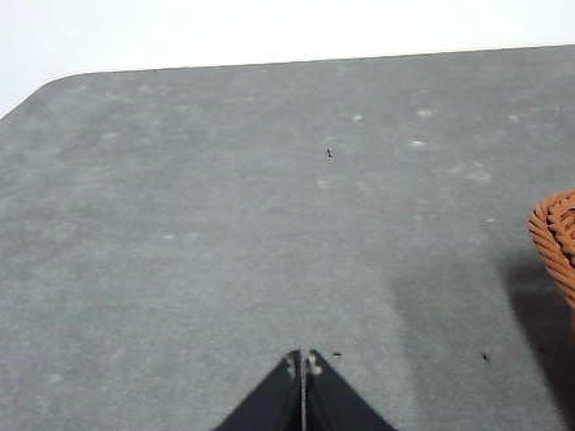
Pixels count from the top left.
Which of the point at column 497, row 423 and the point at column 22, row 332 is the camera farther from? point at column 22, row 332
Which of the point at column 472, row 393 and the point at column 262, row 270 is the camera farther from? point at column 262, row 270
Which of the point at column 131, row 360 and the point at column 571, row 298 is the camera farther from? point at column 131, row 360
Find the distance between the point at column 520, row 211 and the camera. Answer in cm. 40.3
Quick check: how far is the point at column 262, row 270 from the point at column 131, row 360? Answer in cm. 9.9
